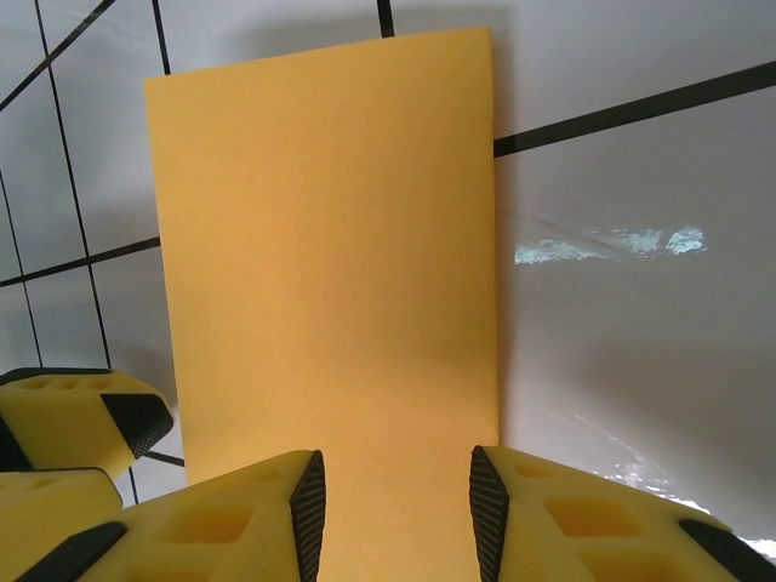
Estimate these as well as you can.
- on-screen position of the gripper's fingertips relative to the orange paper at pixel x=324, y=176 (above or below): Below.
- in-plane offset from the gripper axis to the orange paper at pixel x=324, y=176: Left 1.8 cm and up 4.6 cm.
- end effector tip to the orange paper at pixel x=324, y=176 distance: 7.1 cm.
